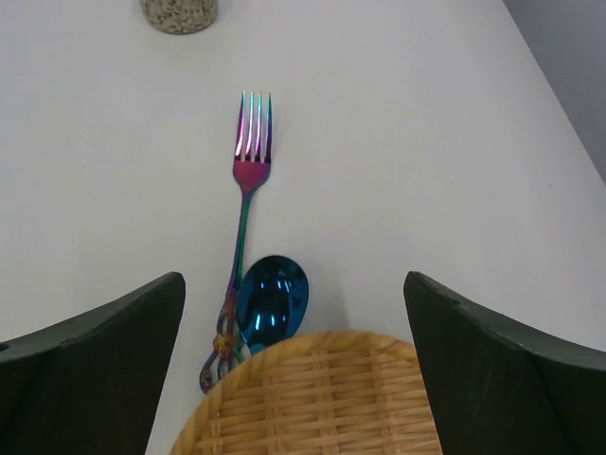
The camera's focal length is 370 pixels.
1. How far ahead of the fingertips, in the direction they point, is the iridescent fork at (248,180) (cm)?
~10.9 centimetres.
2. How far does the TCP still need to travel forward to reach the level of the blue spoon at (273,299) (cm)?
~2.0 centimetres.
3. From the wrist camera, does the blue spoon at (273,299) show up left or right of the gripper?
Left.
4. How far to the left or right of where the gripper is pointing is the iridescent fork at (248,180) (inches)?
Left by 1.3 inches.
